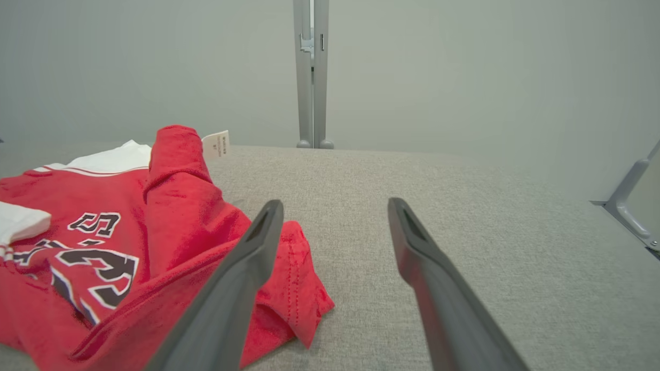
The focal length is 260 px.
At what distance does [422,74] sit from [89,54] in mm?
831

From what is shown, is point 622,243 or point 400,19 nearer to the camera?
point 622,243

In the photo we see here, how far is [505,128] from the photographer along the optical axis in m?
0.716

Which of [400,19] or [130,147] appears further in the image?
[400,19]

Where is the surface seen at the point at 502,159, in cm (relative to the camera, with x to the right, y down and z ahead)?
(49.9, -7.5, 76.7)

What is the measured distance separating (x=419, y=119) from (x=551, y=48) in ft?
1.080

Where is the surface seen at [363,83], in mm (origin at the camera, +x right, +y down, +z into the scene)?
(86, -257, 668)

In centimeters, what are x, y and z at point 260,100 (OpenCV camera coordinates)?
(-18.1, -22.4, 69.1)

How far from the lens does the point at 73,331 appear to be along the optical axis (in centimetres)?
13.8

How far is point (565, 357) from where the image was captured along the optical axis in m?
0.173

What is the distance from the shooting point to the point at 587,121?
0.695 metres

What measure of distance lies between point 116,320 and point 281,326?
8.6 cm

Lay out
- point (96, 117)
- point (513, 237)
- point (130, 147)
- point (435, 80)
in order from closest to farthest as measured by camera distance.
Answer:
point (513, 237) < point (130, 147) < point (435, 80) < point (96, 117)

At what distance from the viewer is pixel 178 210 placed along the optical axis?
17.8 cm

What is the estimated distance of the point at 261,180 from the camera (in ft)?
1.071

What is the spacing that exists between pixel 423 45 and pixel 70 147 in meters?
0.721

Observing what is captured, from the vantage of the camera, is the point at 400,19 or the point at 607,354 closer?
the point at 607,354

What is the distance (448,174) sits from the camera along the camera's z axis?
36.9 cm

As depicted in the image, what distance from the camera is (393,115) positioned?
2.334 ft

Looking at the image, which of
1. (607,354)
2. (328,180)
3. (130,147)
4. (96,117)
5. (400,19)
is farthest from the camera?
(96,117)

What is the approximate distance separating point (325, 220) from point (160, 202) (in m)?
0.146

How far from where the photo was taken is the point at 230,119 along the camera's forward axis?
0.722 metres

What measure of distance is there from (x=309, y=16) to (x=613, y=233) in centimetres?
63.7
